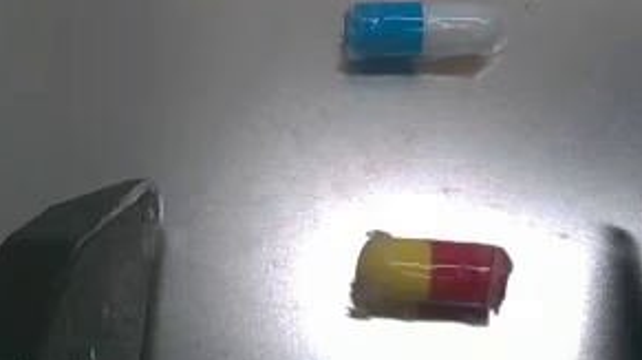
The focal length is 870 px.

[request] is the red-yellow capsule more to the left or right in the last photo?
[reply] right
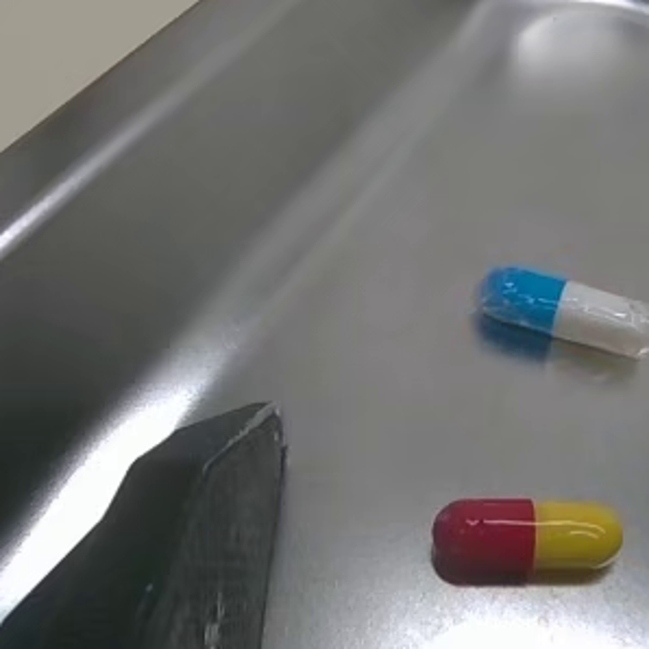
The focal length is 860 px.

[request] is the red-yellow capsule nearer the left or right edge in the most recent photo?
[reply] right
